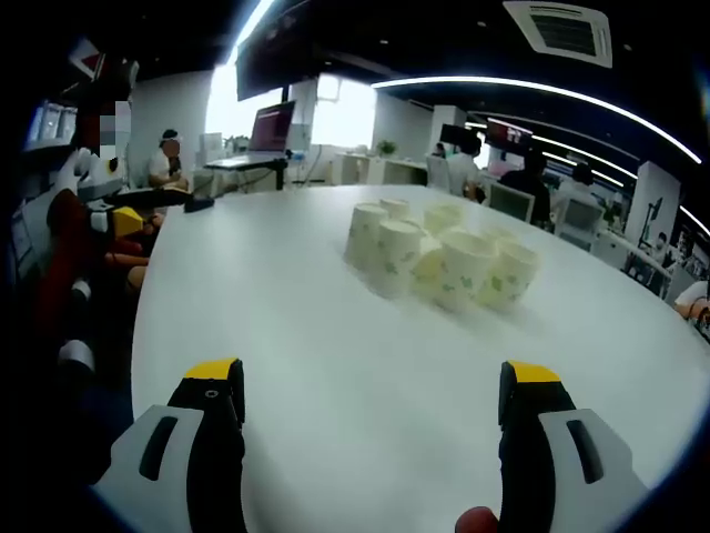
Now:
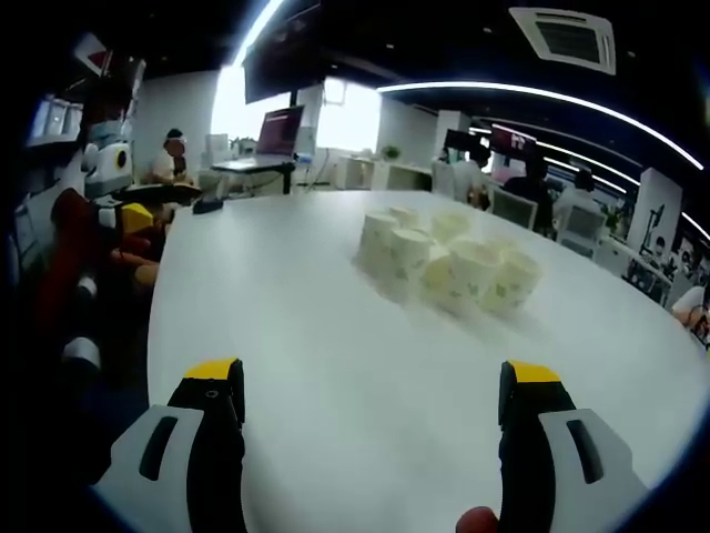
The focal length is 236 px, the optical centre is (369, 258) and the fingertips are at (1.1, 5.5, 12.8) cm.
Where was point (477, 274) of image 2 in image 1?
[471, 267]
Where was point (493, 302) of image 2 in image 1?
[489, 296]
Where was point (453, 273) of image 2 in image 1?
[446, 267]
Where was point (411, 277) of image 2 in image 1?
[400, 270]
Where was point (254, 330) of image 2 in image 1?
[243, 329]
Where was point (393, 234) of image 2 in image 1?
[381, 226]
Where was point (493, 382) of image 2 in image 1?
[492, 380]
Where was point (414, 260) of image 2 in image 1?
[403, 252]
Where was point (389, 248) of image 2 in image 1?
[377, 240]
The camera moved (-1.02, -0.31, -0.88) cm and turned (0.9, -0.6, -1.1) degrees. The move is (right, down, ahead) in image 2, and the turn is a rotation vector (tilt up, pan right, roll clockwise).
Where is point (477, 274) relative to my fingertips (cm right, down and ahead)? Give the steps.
In image 1: (471, 267)
Lens distortion: small
Corrected for the turn = (471, 267) rotated by (-0.9, 0.6, 1.1) degrees = (474, 273)
Parallax in x = 474 - 477 = -3 px, too small to triangulate
Estimated depth ≈ 25.3 cm
Right of the camera ≈ 12.6 cm
Down from the camera ≈ 1.9 cm
Offset = (right, down, depth) - fingertips = (12.6, 1.9, 25.3) - (1.1, 5.5, 12.8) = (11.5, -3.6, 12.5) cm
Between the fingers? no
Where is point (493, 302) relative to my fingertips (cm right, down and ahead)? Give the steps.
In image 1: (489, 296)
Lens distortion: too large to triangulate
Estimated depth ≈ 29.4 cm
Right of the camera ≈ 17.4 cm
Down from the camera ≈ 6.2 cm
Offset = (right, down, depth) - fingertips = (17.4, 6.2, 29.4) - (1.1, 5.5, 12.8) = (16.3, 0.7, 16.6) cm
Between the fingers? no
